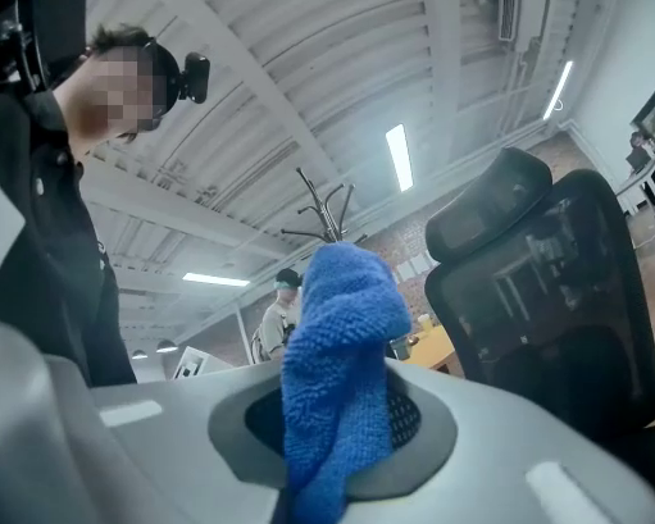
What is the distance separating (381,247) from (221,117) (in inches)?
118.42

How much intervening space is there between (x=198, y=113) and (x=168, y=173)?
723 mm

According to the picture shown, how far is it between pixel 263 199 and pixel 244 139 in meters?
0.897

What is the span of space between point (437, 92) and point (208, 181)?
2.820 m

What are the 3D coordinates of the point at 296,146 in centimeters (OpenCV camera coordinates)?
(-34.6, -125.5, 191.6)

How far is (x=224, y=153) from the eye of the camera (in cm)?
167.0

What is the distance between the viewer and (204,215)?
2122 mm

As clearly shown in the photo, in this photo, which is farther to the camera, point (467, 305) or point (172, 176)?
point (172, 176)

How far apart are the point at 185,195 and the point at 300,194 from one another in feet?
4.768

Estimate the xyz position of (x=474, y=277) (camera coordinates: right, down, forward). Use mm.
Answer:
(360, 39, 401)

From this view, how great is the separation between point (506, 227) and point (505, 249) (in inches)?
1.96

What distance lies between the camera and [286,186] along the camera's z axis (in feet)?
7.834

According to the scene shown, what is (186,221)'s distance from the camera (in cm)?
188.5

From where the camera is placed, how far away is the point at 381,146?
227.4cm

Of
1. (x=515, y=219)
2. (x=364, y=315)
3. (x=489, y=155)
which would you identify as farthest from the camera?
(x=489, y=155)

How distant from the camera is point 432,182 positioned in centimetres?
276.1

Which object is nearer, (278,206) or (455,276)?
(455,276)

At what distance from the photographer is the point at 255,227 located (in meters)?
2.891

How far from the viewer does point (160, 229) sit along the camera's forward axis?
211.7cm

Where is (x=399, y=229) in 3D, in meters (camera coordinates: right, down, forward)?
(1.291, -0.579, 3.319)

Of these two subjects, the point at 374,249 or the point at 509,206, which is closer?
the point at 509,206

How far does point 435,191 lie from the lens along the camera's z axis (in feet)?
9.819

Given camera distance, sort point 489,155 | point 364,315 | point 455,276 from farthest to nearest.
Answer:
point 489,155 → point 455,276 → point 364,315
